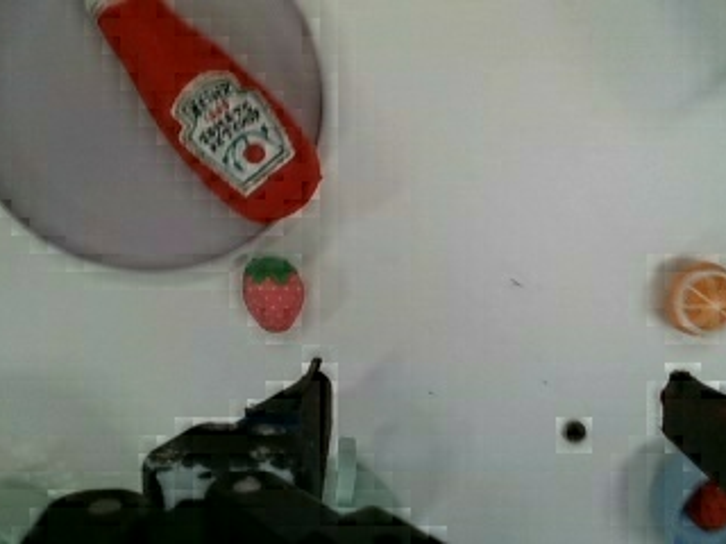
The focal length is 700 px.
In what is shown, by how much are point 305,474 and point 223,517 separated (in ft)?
0.060

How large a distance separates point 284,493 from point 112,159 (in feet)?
1.378

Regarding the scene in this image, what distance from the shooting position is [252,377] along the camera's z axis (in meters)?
0.504

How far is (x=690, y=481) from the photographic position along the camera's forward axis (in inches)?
19.33

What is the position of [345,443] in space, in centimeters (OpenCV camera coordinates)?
(-1.2, 12.3, 50.4)

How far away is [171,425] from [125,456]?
0.039 meters

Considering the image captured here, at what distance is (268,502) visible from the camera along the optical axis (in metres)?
0.098

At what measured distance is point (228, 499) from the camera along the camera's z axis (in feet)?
0.323

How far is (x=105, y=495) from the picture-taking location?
9.8 cm

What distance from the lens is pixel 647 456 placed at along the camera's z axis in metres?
0.500

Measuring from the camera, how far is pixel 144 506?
98 millimetres

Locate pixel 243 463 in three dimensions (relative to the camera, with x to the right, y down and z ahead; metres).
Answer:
(-0.019, 0.030, 0.111)

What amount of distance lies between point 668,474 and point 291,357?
0.278 metres

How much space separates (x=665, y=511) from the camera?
492 mm

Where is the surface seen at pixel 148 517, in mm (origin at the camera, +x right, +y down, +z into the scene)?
(-29, 33, 95)

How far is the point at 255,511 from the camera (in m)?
0.095

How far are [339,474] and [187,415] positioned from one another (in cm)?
11.6
